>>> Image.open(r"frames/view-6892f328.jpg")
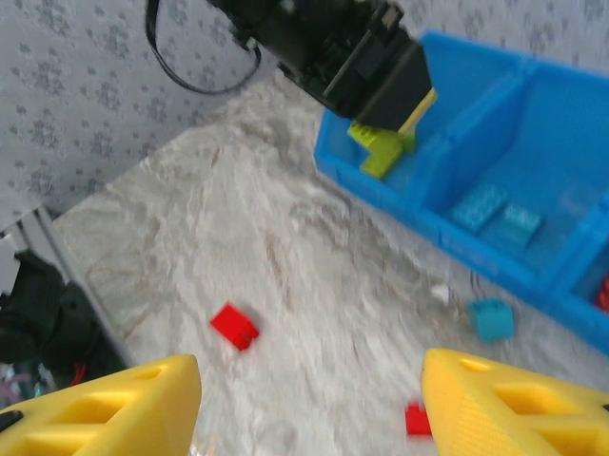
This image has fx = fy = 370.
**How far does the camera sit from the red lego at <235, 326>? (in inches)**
15.3in

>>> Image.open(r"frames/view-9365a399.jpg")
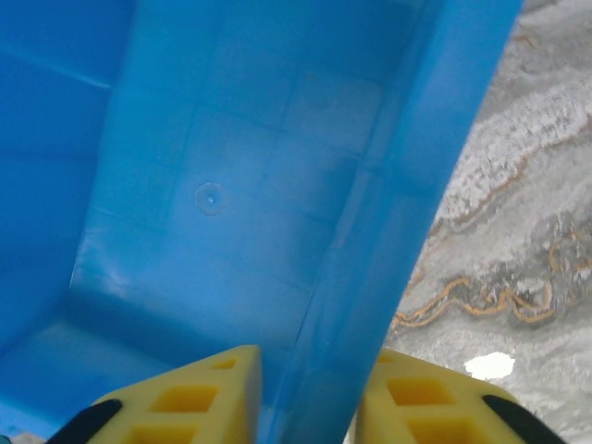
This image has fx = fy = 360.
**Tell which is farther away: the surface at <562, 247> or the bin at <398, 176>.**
the surface at <562, 247>

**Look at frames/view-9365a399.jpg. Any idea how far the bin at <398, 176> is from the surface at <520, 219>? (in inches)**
5.2in

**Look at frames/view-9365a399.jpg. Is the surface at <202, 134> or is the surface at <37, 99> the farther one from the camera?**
the surface at <202, 134>

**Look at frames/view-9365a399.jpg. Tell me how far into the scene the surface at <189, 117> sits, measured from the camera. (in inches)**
6.8in

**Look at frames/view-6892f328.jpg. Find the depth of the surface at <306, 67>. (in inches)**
8.8in

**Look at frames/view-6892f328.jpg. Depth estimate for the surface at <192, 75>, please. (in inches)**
27.4in

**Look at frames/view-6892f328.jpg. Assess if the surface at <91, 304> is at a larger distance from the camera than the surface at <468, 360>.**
yep

